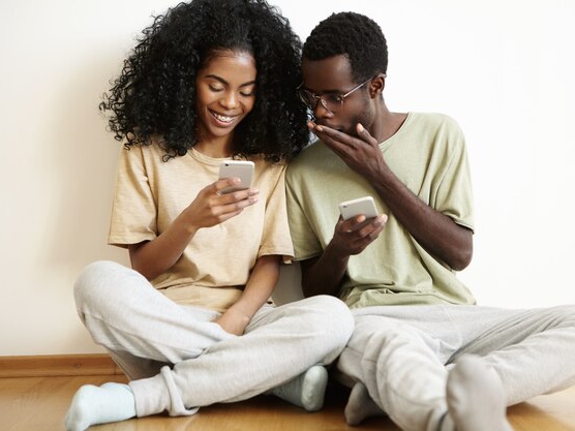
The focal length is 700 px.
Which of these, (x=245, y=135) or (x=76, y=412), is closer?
(x=76, y=412)

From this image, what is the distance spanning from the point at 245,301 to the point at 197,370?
12.8 inches

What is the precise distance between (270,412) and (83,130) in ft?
3.32

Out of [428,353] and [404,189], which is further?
[404,189]

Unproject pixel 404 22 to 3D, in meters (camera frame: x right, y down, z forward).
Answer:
(0.35, -0.58, 2.11)

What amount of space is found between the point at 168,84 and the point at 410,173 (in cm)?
70

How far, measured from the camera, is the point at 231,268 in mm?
1864

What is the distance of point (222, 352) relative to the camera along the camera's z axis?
1513mm

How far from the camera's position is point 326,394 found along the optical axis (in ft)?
5.76

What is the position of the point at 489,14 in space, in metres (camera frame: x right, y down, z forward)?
(0.62, -0.61, 2.13)

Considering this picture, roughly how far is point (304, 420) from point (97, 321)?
499 millimetres

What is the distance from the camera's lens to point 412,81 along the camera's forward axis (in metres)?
2.12

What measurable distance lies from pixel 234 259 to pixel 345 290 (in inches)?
12.4

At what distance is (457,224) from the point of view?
5.98 feet

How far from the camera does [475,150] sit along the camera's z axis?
2.13m

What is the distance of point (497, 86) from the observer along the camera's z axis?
2132mm

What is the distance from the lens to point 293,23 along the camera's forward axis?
6.85 ft

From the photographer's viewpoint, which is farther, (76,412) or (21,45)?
(21,45)

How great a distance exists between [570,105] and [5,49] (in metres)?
1.69

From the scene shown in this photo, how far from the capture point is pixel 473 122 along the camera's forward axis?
2129 mm

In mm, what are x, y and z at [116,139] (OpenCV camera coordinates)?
(-472, -211, 1933)
